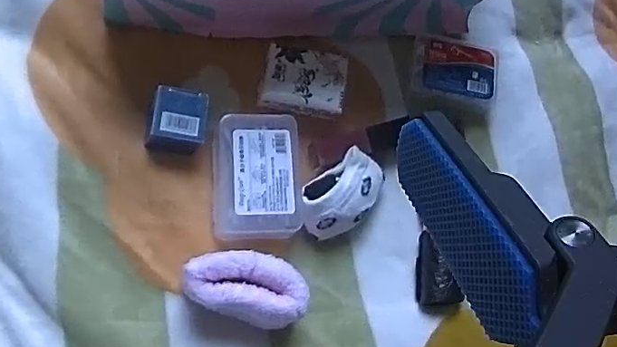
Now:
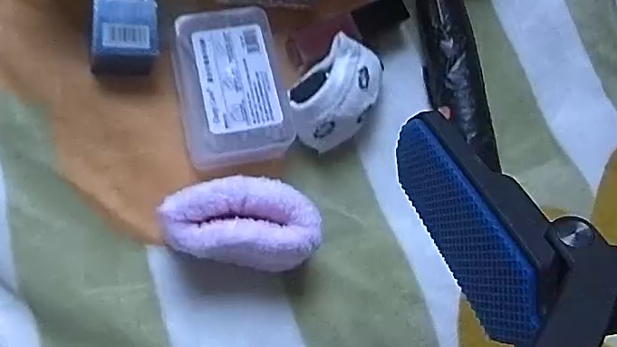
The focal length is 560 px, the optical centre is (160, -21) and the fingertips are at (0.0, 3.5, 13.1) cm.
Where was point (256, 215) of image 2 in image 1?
[259, 283]
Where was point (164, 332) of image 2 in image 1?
out of view
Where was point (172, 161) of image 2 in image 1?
[199, 231]
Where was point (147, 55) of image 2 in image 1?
[194, 142]
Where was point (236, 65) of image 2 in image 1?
[264, 161]
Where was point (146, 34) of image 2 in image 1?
[196, 125]
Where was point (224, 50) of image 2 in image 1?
[257, 147]
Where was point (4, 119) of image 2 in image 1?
[66, 175]
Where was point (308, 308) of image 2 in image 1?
out of view
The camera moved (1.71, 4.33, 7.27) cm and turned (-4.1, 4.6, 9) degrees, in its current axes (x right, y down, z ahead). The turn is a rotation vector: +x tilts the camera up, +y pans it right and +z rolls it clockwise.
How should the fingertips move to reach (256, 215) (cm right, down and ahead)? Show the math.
Same point in image 1: (259, 283)
Lens distortion: too large to triangulate
Estimated depth ≈ 28.6 cm
Right of the camera ≈ 5.3 cm
Down from the camera ≈ 13.0 cm
Offset = (right, down, depth) - fingertips = (5.3, 13.0, 28.6) - (0.0, 3.5, 13.1) = (5.3, 9.5, 15.5) cm
Would closing now pinch that exact spot? no
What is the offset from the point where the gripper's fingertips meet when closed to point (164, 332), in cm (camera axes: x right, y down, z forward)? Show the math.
Same point in image 1: out of view, so can't triangulate
Estimated depth ≈ 27.7 cm
Right of the camera ≈ 0.2 cm
Down from the camera ≈ 20.4 cm
Offset = (right, down, depth) - fingertips = (0.2, 20.4, 27.7) - (0.0, 3.5, 13.1) = (0.2, 16.9, 14.6) cm
Would closing now pinch that exact spot? no
